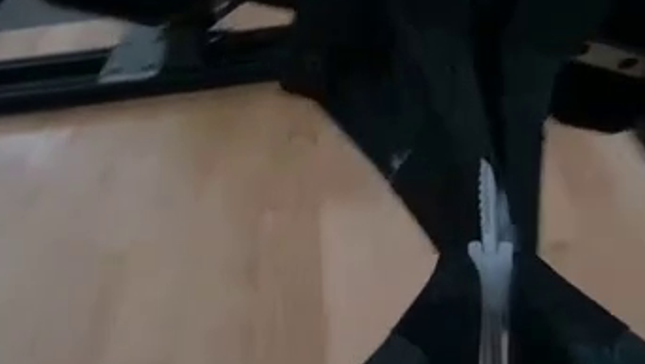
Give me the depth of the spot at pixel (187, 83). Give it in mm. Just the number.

587

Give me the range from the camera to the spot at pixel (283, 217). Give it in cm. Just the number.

44.5

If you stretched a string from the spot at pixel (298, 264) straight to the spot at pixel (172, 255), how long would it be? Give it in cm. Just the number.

8.9

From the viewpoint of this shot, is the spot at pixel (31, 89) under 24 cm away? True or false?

False.

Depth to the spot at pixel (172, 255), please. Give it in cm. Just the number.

43.6

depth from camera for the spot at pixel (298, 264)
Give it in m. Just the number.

0.408

